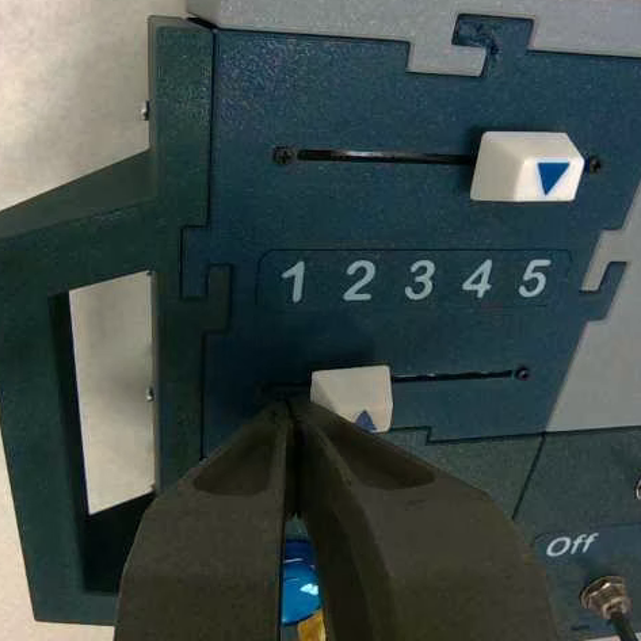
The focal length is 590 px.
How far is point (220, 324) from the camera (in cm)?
13.2
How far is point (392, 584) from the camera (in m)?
0.069
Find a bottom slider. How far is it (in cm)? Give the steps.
Pixel: (351, 395)
Endpoints: (311, 399), (392, 399)
Size in pixels = 392 - 311 = 81 px
Physical size ~ 1.9 cm
Distance from the camera = focal length * physical size / size in pixels = 590 * 1.9 / 81 = 13.8 cm
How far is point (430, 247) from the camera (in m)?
0.132
